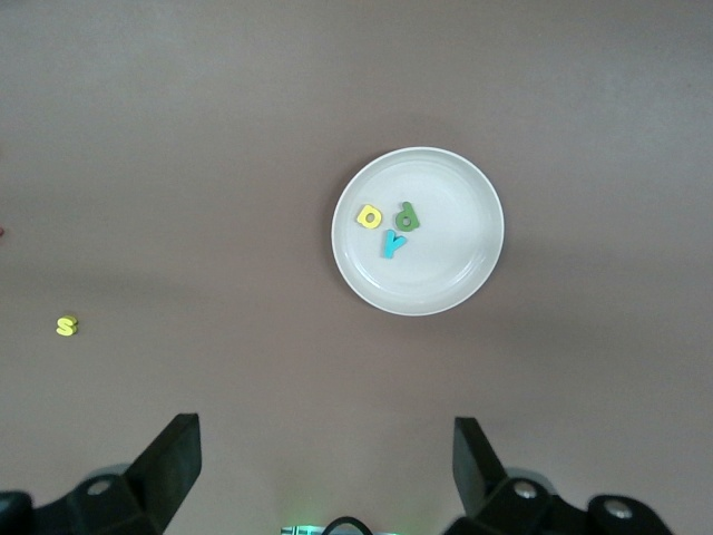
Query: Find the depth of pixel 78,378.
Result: That's 57.2 cm.
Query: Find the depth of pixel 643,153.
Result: That's 49.5 cm.
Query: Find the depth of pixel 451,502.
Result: That's 64.2 cm.
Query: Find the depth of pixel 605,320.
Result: That's 55.5 cm.
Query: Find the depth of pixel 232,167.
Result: That's 49.4 cm.
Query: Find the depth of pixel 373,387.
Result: That's 58.1 cm.
